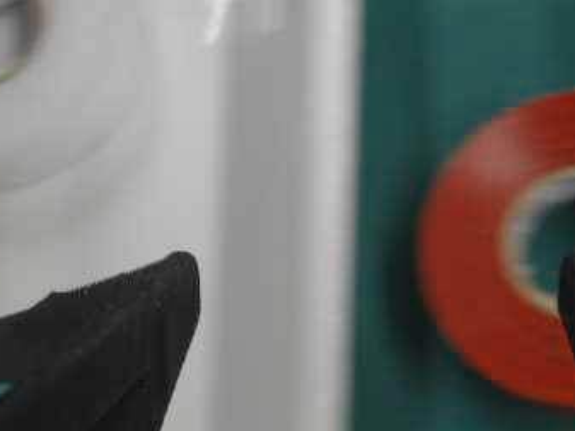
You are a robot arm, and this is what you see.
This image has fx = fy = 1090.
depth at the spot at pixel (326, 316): 9 in.
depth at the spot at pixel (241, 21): 12 in.
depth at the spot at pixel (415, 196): 11 in.
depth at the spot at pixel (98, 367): 5 in.
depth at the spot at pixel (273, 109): 11 in.
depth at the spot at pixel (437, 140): 11 in.
